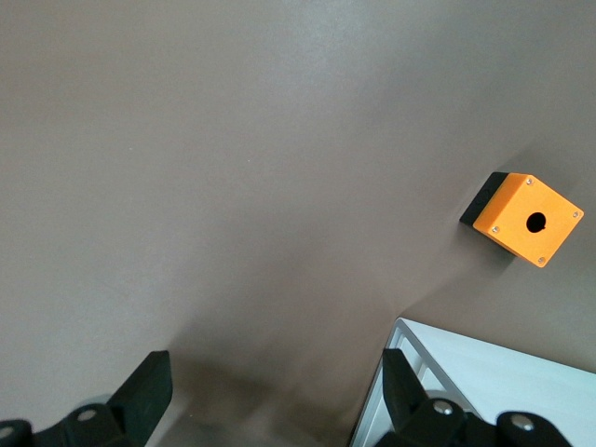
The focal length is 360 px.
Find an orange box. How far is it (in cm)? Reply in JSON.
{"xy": [525, 219], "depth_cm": 36.7}
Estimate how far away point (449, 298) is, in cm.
44.7
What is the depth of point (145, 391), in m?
0.126
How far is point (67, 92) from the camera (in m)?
0.376
